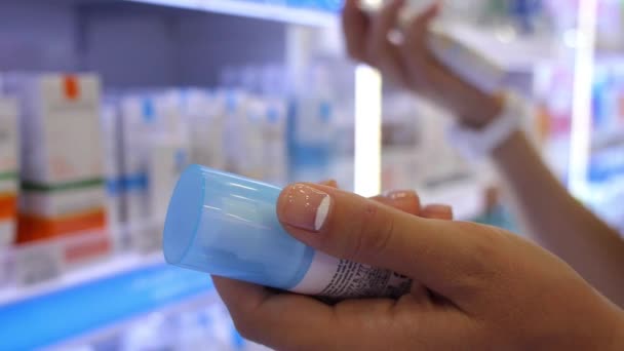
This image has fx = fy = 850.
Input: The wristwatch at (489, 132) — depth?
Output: Around 67.4cm.
